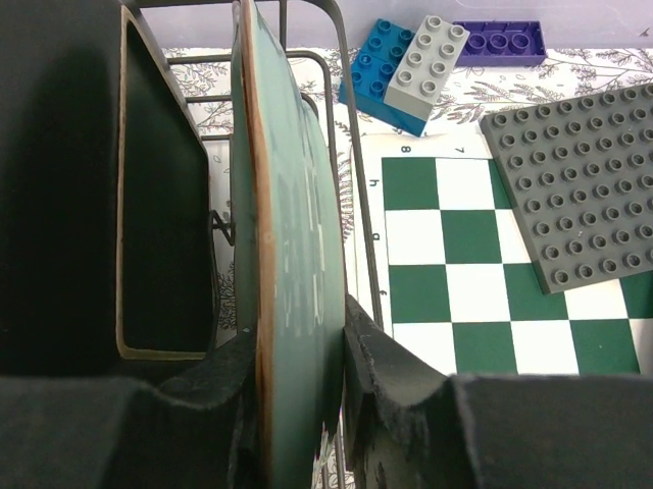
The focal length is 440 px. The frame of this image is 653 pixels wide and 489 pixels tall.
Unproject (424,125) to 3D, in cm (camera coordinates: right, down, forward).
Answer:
(6.5, -7.9, 29.7)

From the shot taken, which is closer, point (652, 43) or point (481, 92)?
point (481, 92)

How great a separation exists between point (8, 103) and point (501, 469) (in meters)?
0.106

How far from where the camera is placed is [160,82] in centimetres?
15.8

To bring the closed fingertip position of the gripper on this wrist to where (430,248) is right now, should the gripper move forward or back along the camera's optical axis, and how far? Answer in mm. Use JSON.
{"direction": "forward", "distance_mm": 138}

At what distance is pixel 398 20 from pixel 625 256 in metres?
0.220

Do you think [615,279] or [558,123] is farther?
[558,123]

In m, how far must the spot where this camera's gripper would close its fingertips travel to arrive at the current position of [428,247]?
0.156

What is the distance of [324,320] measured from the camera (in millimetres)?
102

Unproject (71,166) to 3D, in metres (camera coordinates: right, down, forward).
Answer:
(-0.059, -0.018, 0.101)

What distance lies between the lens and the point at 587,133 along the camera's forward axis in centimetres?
30.5

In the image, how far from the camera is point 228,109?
12.28 inches

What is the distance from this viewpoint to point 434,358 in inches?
10.52

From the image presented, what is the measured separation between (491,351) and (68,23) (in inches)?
10.23

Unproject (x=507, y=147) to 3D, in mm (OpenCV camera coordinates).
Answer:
(120, -65, 297)

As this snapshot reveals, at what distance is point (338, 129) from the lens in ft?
1.018

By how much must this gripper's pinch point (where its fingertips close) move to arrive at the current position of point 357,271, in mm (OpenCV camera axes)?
(24, -3, 132)

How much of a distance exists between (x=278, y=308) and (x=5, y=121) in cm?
6.7

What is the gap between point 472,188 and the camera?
0.300 metres

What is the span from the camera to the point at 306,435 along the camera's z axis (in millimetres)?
92

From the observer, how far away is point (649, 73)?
1.091ft

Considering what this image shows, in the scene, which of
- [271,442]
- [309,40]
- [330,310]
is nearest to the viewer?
[271,442]

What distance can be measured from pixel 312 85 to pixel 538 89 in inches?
6.49

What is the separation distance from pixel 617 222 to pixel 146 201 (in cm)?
28.7

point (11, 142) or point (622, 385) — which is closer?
point (622, 385)

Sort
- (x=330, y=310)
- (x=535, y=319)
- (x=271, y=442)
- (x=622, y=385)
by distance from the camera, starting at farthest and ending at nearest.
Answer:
1. (x=535, y=319)
2. (x=330, y=310)
3. (x=271, y=442)
4. (x=622, y=385)

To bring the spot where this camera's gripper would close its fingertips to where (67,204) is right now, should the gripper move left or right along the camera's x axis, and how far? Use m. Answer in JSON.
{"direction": "left", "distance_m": 0.054}
